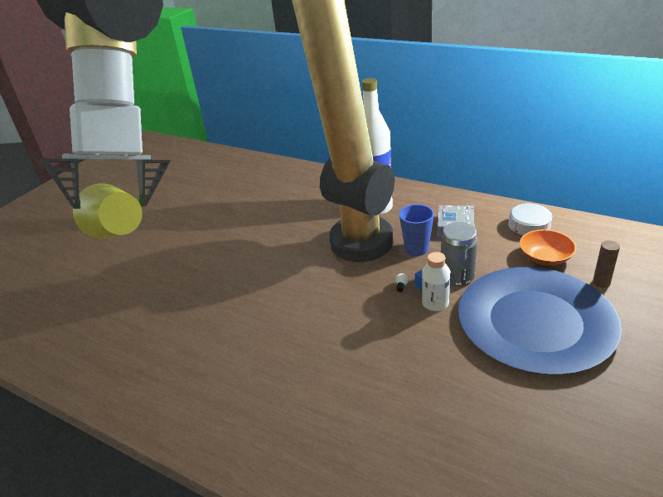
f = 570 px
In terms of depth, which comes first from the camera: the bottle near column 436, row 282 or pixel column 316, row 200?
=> the bottle near column 436, row 282
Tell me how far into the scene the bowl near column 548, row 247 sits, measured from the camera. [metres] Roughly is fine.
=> about 1.1 metres
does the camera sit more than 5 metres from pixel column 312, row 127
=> no
